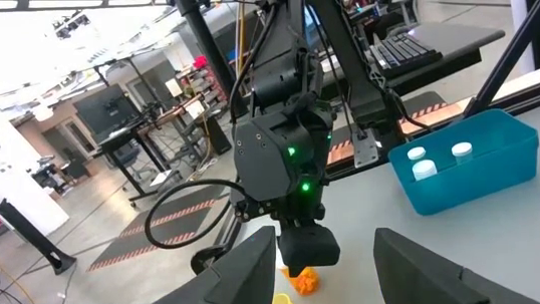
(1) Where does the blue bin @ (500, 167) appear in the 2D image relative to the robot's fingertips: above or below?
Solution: above
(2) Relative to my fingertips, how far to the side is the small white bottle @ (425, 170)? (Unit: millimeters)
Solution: 177 mm to the right
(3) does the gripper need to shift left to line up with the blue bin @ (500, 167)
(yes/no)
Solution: no
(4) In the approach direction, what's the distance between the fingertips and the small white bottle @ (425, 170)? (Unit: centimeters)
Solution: 36.0 cm
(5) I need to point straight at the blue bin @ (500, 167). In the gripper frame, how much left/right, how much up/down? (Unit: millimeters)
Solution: 272 mm to the right; 76 mm down
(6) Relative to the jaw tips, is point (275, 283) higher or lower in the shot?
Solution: lower
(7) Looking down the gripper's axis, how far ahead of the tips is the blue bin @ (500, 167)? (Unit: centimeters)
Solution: 33.5 cm
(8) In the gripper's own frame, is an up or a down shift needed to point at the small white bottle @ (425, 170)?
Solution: down
